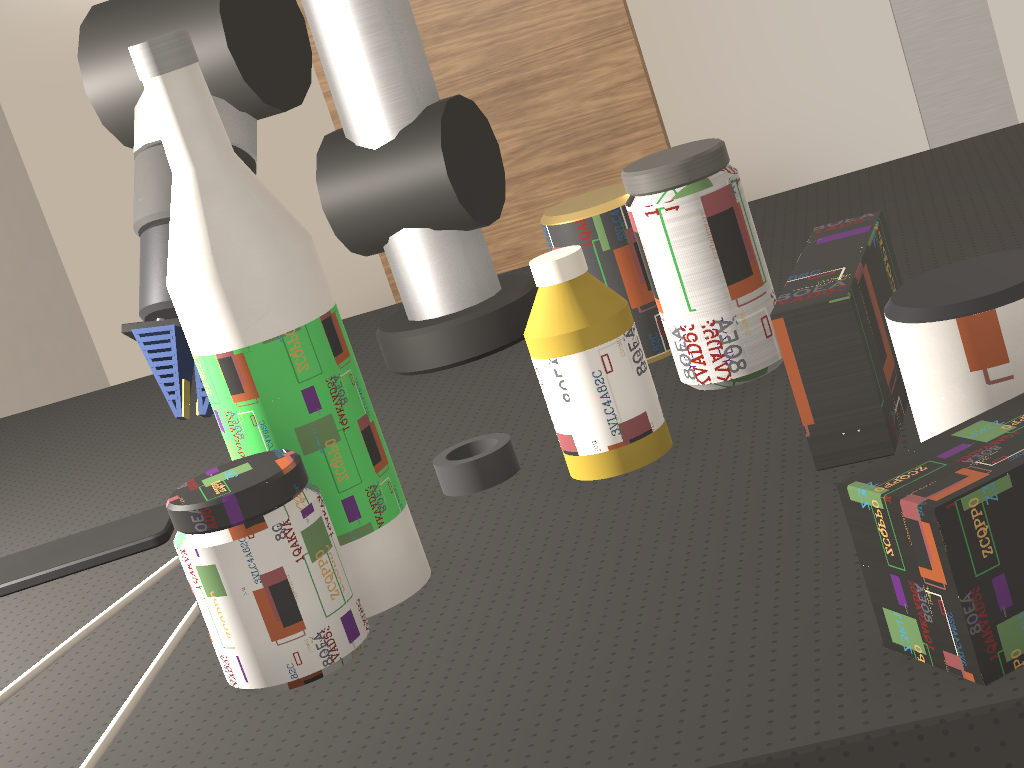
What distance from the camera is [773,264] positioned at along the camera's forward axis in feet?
4.681

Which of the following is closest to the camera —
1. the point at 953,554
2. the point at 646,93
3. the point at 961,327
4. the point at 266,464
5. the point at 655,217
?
the point at 953,554

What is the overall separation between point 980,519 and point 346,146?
33.20 inches

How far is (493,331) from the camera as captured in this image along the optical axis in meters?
1.435

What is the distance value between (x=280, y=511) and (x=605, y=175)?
1611 mm

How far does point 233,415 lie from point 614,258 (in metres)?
0.369

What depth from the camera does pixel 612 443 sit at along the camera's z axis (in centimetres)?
105.8

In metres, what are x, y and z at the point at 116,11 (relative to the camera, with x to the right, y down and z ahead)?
(-0.244, -0.230, 1.198)

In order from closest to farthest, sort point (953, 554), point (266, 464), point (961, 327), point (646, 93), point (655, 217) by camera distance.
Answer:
point (953, 554), point (961, 327), point (266, 464), point (655, 217), point (646, 93)

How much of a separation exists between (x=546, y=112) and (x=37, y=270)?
3904 millimetres

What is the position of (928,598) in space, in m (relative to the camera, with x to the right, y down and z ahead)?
(0.150, 0.078, 0.701)

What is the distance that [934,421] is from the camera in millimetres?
786

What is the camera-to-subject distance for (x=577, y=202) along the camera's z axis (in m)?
1.280

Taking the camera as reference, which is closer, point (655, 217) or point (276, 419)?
point (276, 419)

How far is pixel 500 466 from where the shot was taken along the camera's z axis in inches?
44.07

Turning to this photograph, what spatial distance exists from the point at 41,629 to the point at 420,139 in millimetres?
471

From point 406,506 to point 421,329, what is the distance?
17.87 inches

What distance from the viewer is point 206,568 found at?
2.939 ft

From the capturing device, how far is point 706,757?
0.708 m

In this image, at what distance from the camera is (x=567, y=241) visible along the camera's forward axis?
125.3 centimetres

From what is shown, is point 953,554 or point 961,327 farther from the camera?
point 961,327

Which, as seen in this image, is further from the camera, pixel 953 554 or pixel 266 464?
pixel 266 464

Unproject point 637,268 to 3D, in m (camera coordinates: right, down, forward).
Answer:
(0.081, -0.075, 1.252)
